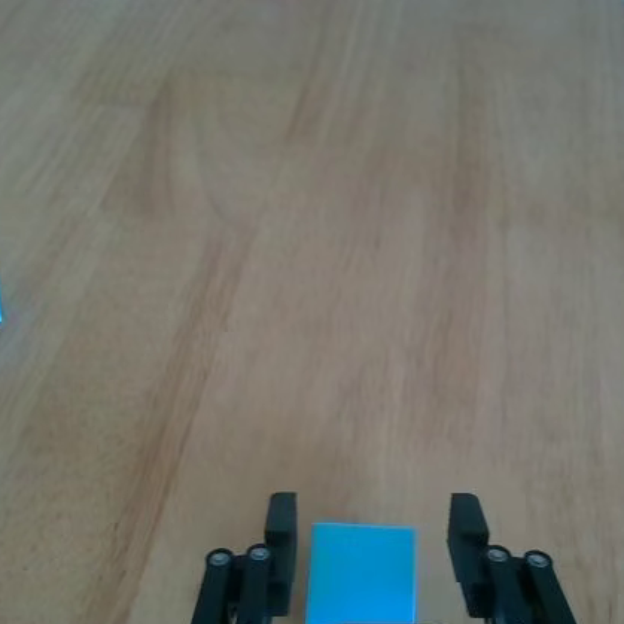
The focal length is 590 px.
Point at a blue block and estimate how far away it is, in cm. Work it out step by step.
Location: (361, 574)
Edge pixels: (309, 577), (416, 577)
Apparent size = 416 - 309 = 107 px
Real size ≈ 3.0 cm
Distance from the camera = focal length × real size / apparent size = 590 × 3.0 / 107 = 16.5 cm
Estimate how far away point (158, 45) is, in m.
0.337
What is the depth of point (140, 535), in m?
0.199
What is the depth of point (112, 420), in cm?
22.0
